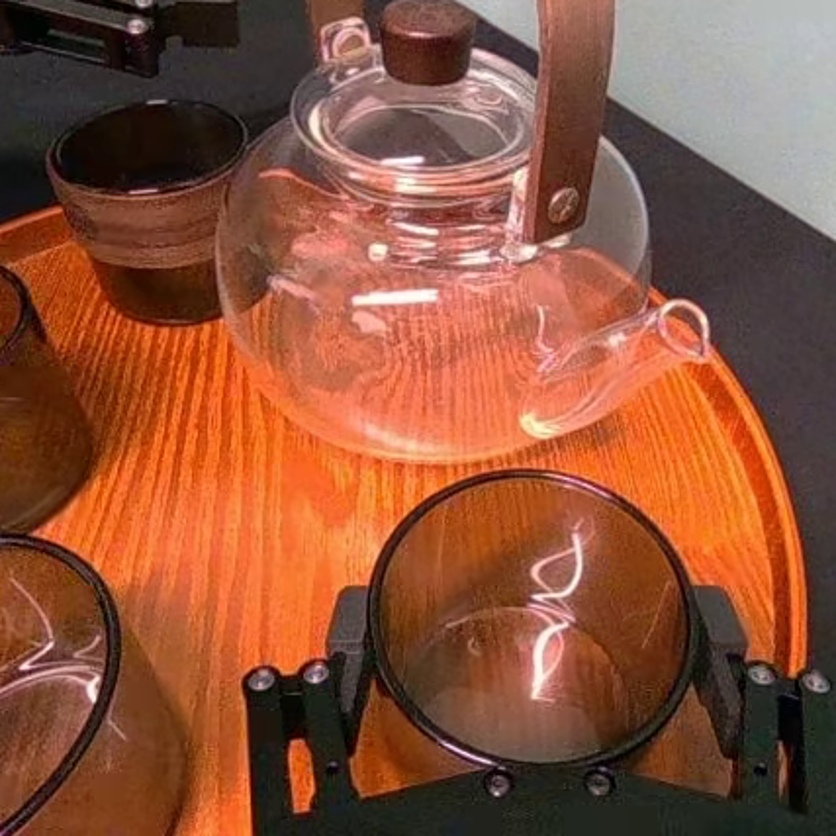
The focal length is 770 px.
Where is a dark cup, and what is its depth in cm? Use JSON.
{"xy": [138, 171], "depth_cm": 29.9}
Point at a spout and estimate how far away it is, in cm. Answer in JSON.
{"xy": [594, 374], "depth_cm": 20.8}
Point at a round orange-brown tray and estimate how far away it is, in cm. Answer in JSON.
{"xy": [224, 523], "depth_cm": 23.0}
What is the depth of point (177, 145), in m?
0.30
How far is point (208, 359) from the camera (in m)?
0.28
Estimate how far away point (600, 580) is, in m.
0.19
